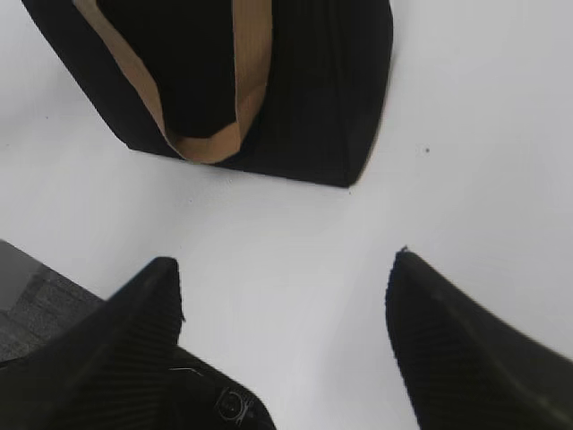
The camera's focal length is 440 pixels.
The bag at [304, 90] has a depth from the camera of 29.8 cm.
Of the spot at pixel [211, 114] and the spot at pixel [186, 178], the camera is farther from the spot at pixel [186, 178].
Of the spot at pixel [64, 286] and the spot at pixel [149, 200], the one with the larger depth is the spot at pixel [64, 286].
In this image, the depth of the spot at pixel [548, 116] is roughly 37.8 cm.
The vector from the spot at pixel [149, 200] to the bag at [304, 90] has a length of 21.1 cm.
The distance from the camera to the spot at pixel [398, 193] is 38.0 cm.
